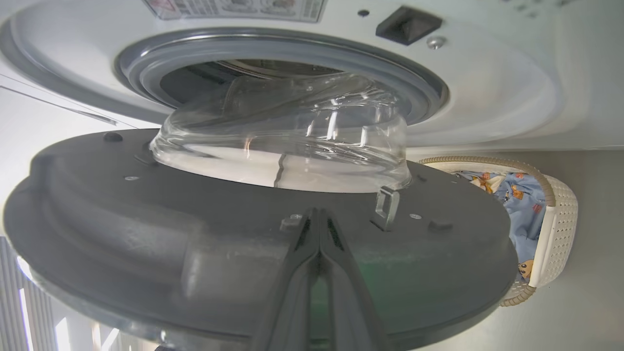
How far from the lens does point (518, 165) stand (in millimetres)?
353

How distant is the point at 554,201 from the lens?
1.012 ft

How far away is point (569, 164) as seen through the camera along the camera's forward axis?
1.252 ft

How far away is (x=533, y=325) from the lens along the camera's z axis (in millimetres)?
421

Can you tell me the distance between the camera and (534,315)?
42.2 centimetres

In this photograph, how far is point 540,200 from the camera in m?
0.382

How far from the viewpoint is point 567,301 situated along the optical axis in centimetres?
37.7

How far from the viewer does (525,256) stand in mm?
368

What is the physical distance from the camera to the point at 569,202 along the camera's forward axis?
33.6 cm
